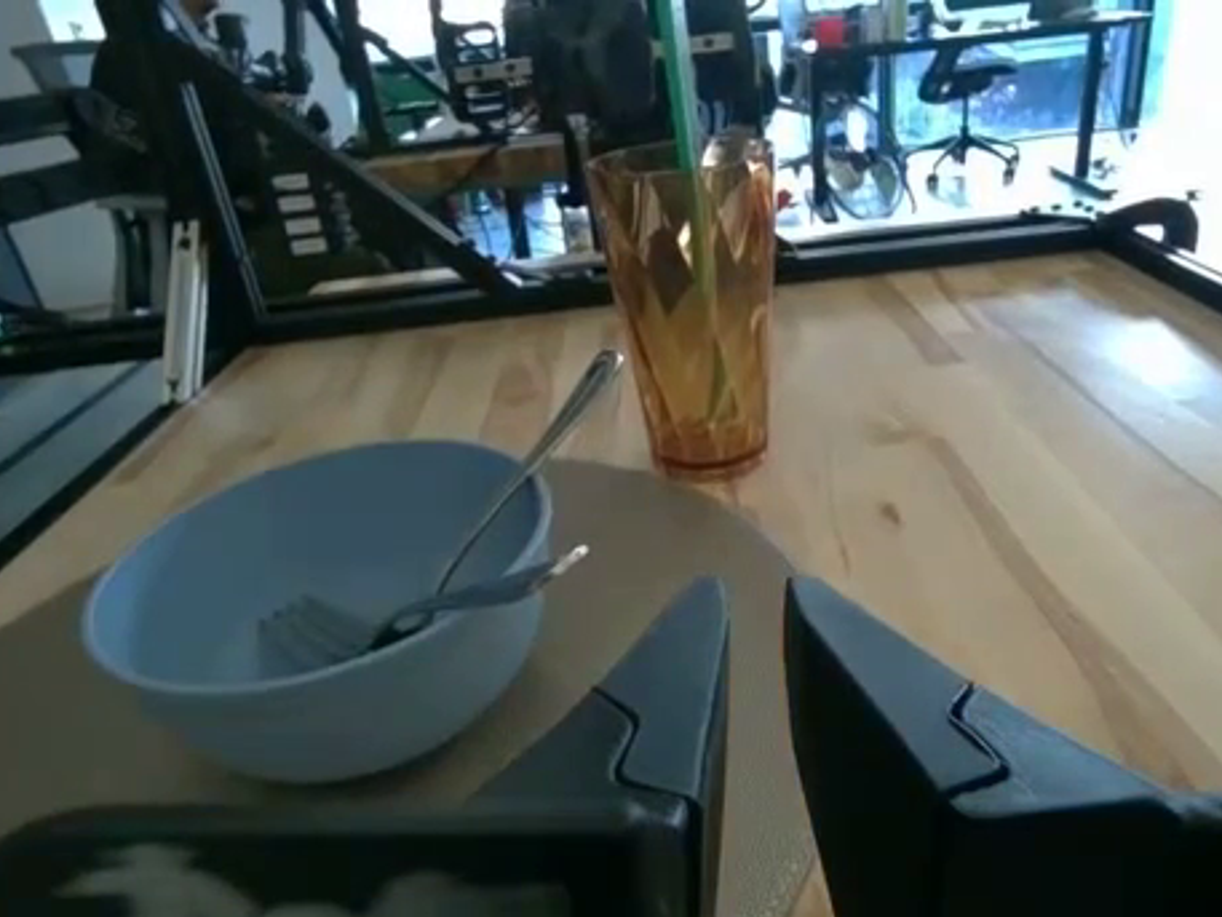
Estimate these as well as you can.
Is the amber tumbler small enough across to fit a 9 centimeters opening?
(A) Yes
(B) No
A
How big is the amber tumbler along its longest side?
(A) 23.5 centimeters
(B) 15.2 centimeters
B
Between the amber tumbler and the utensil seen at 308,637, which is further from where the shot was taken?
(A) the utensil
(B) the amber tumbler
B
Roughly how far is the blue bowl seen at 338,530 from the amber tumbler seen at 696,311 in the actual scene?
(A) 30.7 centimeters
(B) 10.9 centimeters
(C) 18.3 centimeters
C
